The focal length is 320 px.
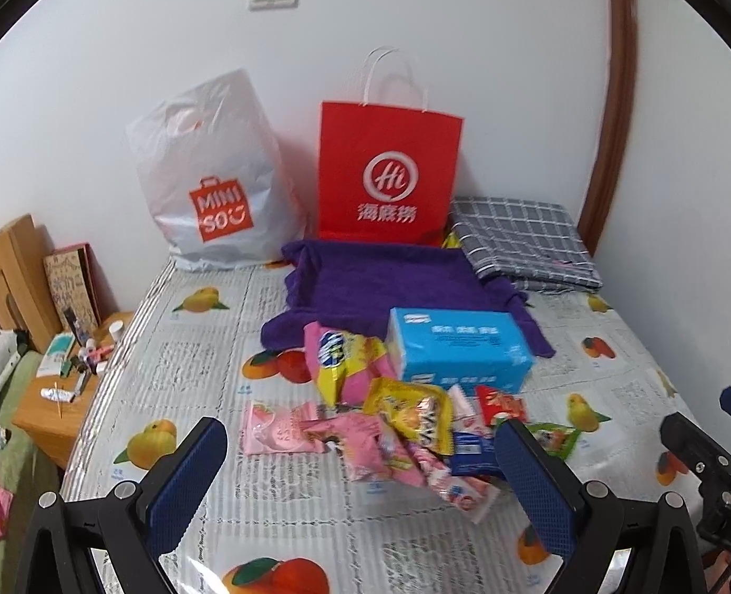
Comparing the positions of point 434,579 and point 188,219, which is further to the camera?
point 188,219

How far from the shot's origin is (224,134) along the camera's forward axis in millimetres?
367

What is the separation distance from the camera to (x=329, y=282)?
1.639 feet

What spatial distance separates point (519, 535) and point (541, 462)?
226mm

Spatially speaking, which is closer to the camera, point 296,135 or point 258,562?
point 258,562

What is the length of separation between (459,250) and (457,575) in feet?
1.635

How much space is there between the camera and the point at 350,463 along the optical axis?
0.753 ft

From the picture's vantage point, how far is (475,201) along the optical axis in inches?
25.26

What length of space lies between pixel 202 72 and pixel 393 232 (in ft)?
1.595

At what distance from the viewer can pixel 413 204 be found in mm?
527

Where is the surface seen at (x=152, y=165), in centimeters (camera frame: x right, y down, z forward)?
(-31.6, -20.8, 37.9)

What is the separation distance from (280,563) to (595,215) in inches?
37.42

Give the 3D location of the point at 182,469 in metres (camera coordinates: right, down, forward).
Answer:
(-0.051, 0.046, 0.069)

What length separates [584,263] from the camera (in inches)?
23.34

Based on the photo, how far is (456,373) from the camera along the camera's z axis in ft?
1.038

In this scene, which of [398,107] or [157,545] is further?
[398,107]

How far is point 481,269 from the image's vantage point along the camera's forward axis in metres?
0.509

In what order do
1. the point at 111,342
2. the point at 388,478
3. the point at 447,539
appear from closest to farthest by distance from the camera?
the point at 447,539, the point at 388,478, the point at 111,342

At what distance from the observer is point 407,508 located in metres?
0.229

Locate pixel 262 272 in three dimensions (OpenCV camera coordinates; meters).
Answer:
(-0.169, -0.042, 0.513)

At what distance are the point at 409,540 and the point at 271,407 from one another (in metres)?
0.175

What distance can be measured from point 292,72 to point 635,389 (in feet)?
2.576

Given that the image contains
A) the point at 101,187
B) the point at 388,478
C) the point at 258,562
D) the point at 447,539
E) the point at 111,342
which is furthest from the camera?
the point at 111,342
